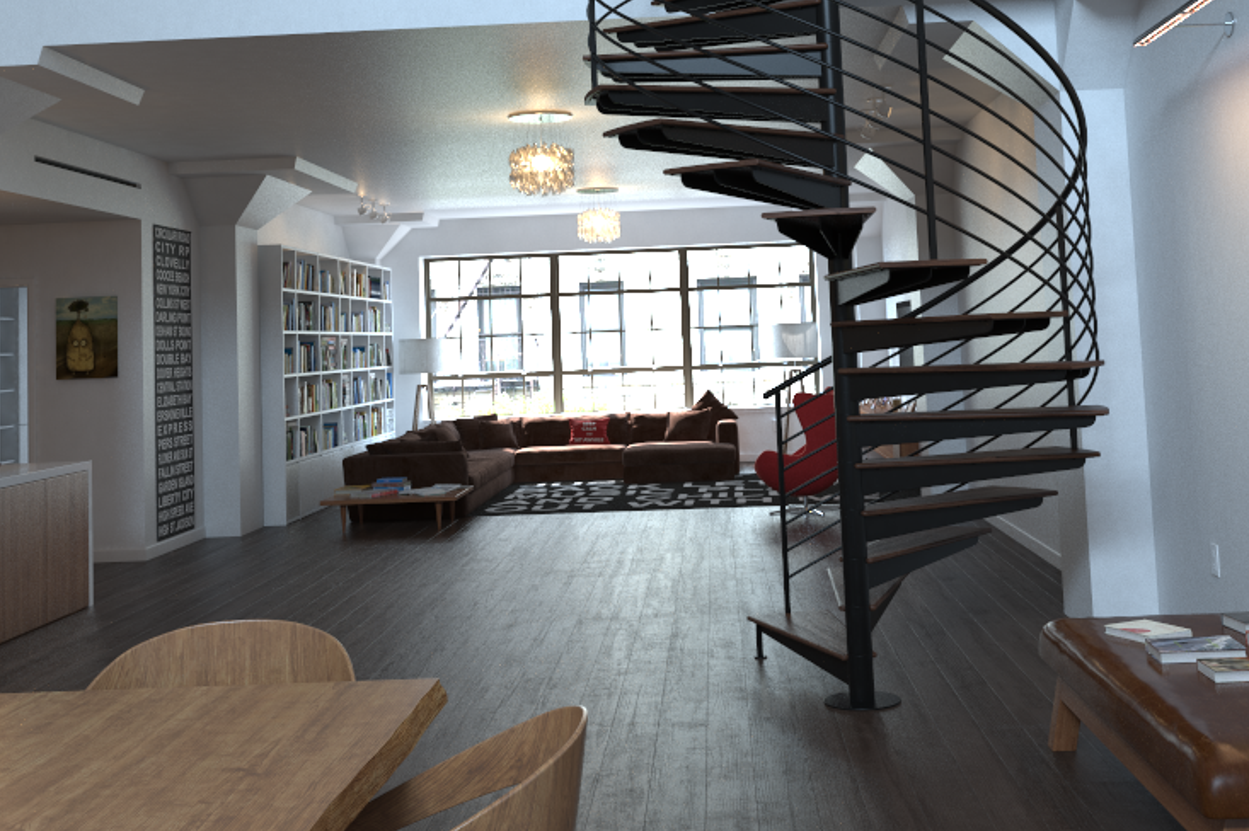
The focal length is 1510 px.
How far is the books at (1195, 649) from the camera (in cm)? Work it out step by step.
Edge pixels: (1146, 653), (1243, 645)
Actual size ≈ 28.4 cm
Size in the image = √((1243 − 1146)² + (653 − 645)²) = 97 px
Depth = focal length × actual size / size in the image = 1510 × 28.4 / 97 = 442.1 cm
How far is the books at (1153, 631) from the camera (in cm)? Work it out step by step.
Edge pixels: (1103, 630), (1190, 630)
Actual size ≈ 27.2 cm
Size in the image = 1190 − 1103 = 87 px
Depth = focal length × actual size / size in the image = 1510 × 27.2 / 87 = 472.1 cm
